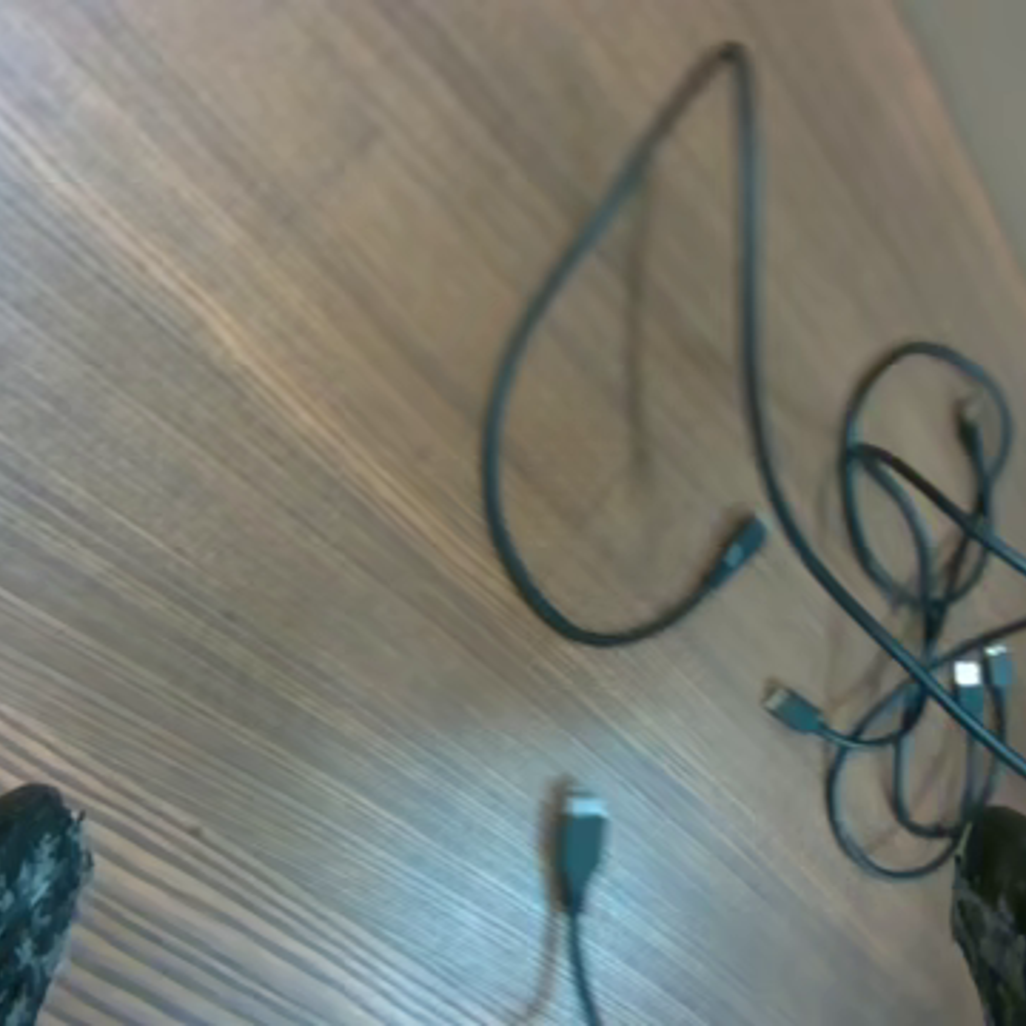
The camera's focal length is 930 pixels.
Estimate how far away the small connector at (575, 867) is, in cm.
39.9
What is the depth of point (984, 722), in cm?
56.9
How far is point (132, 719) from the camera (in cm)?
29.0
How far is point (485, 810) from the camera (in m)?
0.37
